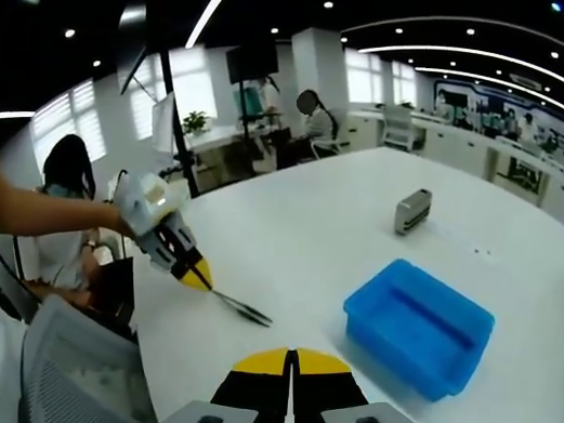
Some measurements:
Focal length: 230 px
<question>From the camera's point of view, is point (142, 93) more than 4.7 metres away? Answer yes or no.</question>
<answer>No</answer>
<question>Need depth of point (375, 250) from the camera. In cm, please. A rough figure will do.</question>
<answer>It's about 38 centimetres away.</answer>
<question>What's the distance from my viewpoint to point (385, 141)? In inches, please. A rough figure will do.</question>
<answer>The depth is 106 inches.</answer>
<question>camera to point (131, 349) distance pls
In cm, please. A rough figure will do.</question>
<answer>Roughly 23 centimetres.</answer>
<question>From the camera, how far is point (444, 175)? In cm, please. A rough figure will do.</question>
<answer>It's about 70 centimetres away.</answer>
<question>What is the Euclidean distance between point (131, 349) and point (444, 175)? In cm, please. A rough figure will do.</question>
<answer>They're about 101 centimetres apart.</answer>
